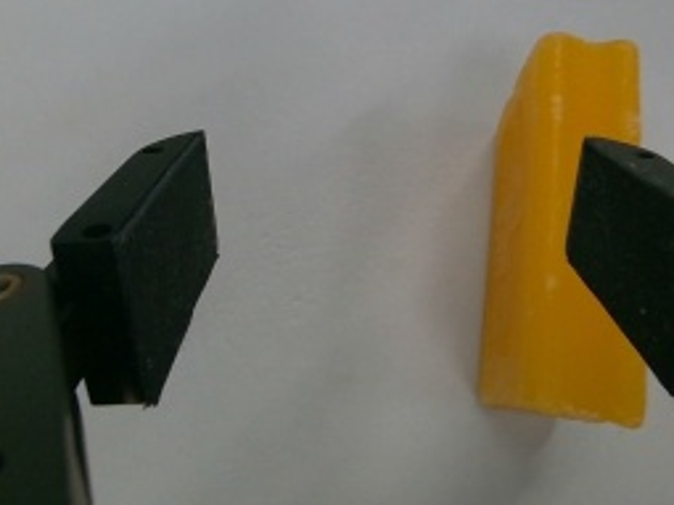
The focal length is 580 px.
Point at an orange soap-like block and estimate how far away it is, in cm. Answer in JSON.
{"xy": [561, 368], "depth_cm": 13.6}
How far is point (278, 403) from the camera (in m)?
0.20
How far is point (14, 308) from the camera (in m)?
0.07
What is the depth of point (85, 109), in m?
0.23
